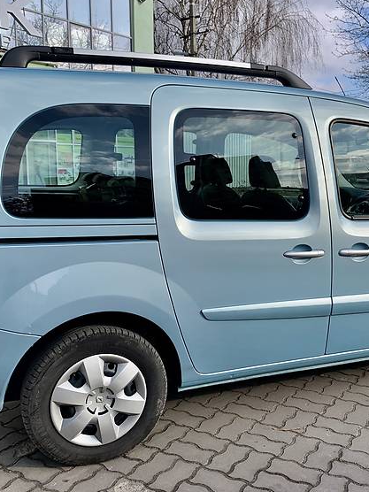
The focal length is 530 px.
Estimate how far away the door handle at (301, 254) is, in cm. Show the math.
Edges: (283, 255), (324, 254)
Physical size ≈ 20.8 cm
Apparent size = √((324 - 283)² + (255 - 254)²) = 41 px
Depth = focal length × physical size / apparent size = 530 × 20.8 / 41 = 268.9 cm
